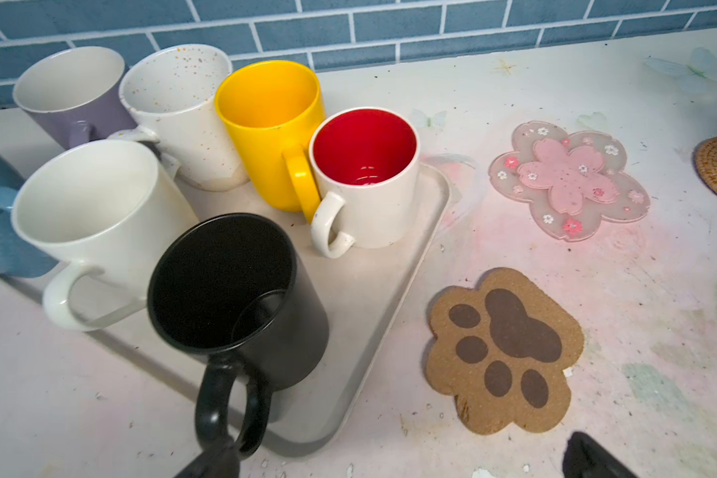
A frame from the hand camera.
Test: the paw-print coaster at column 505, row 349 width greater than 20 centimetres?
No.
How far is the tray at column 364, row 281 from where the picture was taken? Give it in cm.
28.7 centimetres from the camera.
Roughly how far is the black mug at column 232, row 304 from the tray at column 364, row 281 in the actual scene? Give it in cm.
About 10.3 centimetres.
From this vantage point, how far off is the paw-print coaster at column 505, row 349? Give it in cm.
26.0 centimetres, roughly.
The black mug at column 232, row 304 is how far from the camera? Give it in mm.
254 millimetres, roughly.
